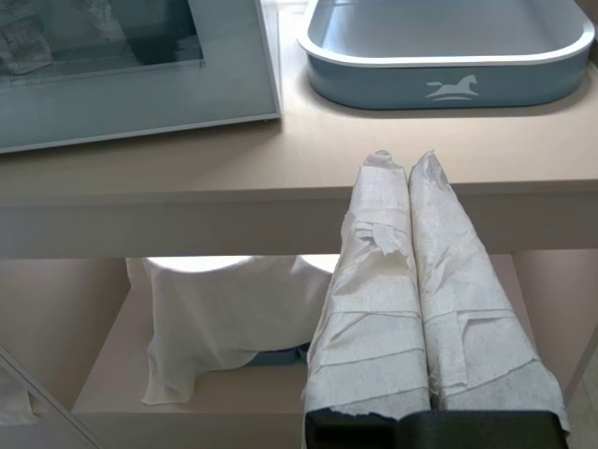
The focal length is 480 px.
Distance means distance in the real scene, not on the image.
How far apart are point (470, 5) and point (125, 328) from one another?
848 millimetres

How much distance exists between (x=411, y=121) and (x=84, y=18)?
322 mm

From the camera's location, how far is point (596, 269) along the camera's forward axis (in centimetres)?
55.1

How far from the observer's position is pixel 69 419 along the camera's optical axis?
2.930ft

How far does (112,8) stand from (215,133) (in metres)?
0.149

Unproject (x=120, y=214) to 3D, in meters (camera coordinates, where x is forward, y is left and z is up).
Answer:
(0.499, 0.173, 0.010)

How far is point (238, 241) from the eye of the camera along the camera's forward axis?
1.679 ft

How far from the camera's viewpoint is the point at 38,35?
45.5 cm

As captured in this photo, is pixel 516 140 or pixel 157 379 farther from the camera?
pixel 157 379

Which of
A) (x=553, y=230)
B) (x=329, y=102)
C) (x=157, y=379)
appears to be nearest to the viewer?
(x=553, y=230)

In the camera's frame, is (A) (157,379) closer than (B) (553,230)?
No

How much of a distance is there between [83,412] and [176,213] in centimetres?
56.7

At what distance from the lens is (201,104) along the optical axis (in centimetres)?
50.2

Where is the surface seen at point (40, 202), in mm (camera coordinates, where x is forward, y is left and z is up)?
(501, 248, 22)

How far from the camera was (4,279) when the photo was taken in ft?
2.421

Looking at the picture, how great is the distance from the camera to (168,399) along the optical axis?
86.0 centimetres

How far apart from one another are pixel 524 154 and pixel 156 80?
36.4 centimetres

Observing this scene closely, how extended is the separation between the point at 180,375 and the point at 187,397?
0.132 feet

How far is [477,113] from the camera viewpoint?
0.494 meters

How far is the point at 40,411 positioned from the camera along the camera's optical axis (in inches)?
34.62

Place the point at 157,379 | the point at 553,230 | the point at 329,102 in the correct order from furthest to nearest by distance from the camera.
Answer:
the point at 157,379 > the point at 329,102 > the point at 553,230

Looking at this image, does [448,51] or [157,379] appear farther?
[157,379]

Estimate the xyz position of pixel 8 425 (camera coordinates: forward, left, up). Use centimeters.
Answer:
(90.1, 49.1, -34.4)
